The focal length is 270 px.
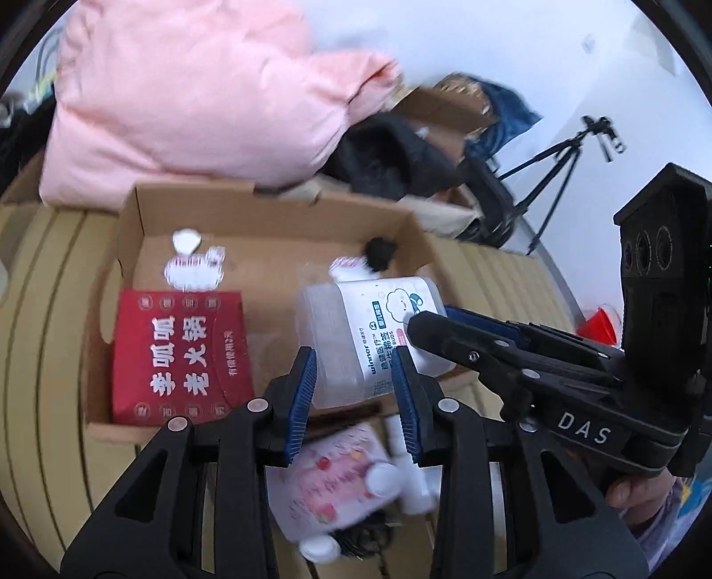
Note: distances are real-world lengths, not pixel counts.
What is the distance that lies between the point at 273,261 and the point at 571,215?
2.321m

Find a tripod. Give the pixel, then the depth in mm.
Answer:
[556,169], 789 mm

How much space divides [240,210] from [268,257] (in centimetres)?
5.6

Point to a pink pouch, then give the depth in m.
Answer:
(337, 480), 0.163 m

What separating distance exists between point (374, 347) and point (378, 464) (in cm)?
12.8

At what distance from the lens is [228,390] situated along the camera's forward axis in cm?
15.7

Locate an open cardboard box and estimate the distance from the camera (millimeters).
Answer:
[276,214], 262 millimeters

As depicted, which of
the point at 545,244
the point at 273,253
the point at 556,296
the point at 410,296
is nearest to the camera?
the point at 410,296

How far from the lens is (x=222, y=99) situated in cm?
18.2

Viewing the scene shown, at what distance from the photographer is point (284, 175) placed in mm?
284

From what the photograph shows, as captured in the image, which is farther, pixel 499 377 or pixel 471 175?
pixel 471 175

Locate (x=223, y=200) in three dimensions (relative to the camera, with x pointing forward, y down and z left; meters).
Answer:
(0.228, -0.078, 0.121)

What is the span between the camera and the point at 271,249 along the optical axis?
28.0cm

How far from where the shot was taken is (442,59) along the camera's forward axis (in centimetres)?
58.1

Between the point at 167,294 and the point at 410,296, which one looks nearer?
the point at 410,296

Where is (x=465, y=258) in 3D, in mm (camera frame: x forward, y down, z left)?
(437, -42, -190)

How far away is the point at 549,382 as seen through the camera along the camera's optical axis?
0.218 feet

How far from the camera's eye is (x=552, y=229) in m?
1.814

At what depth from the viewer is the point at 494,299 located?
407 millimetres

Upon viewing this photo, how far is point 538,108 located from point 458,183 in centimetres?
90.8

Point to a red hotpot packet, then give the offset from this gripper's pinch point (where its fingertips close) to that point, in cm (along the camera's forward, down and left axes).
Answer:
(177,356), offset (2.5, 1.5, 12.0)
